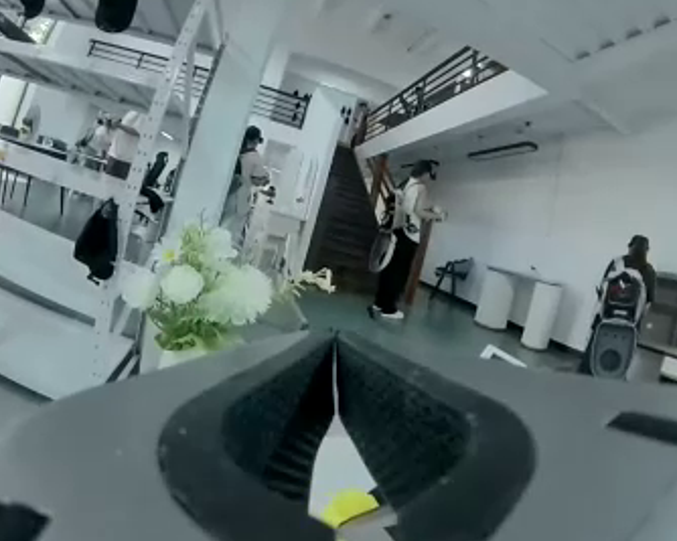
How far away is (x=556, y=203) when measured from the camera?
2.994m

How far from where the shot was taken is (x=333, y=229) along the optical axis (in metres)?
3.774

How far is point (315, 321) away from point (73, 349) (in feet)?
5.526

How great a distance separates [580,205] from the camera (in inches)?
107.51

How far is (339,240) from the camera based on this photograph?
3.798m

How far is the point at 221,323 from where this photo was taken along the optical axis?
0.324 metres

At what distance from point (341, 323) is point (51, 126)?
5.681 metres

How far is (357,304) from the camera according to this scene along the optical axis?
10.601 feet

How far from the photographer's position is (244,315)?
1.072 feet

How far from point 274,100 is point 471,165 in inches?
150.78

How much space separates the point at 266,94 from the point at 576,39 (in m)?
5.173

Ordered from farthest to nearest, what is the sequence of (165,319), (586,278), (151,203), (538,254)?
(538,254)
(586,278)
(151,203)
(165,319)

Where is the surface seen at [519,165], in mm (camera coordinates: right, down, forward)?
(2367, -1235, 3450)

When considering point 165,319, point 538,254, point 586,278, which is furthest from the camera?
point 538,254

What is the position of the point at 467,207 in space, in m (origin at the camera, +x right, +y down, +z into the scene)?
(1.911, -0.857, 4.275)

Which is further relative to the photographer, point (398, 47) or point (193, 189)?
point (398, 47)

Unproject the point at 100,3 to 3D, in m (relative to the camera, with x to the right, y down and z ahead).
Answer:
(-0.846, -0.857, 0.608)

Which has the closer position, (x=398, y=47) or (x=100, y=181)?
(x=100, y=181)

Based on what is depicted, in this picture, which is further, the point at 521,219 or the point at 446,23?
the point at 521,219

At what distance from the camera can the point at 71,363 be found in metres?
1.143

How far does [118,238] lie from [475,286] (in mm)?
4046

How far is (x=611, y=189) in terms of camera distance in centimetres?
241.1

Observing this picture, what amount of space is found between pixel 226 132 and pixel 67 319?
1373 mm
